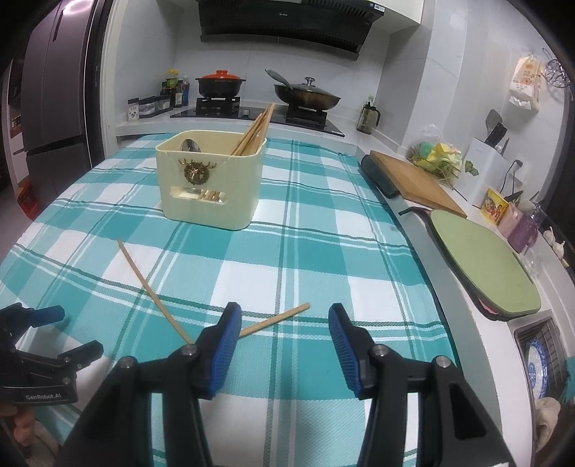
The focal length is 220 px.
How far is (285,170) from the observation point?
55.4cm

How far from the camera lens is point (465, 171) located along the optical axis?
1.951 ft

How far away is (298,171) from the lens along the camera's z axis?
558mm

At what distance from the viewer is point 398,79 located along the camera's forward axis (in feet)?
2.436

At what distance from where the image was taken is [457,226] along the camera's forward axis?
1.169ft

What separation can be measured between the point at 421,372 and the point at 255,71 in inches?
55.78

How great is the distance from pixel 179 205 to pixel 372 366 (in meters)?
0.336

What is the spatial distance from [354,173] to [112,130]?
3.266ft

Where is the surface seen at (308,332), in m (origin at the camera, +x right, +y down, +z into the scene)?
(0.028, 0.095, 0.236)

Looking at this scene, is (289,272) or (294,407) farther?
(289,272)

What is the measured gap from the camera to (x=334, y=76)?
0.972m

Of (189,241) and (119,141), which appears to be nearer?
(189,241)

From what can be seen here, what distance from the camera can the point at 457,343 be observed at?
8.48 inches

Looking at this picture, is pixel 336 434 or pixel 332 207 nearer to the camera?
pixel 336 434

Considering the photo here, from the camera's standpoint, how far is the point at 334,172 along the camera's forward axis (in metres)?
0.604

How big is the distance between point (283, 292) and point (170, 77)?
1.361 meters

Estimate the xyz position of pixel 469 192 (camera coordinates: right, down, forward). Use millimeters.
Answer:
(700, -212, 590)

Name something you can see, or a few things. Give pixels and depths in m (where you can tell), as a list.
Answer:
- metal spoon (191, 146)
- cream utensil box (211, 183): 0.289 m
- wok (305, 95): 0.767 m
- green mat (481, 262)
- red-lidded pot (219, 84): 0.767 m
- wooden cutting board (416, 183): 0.479 m
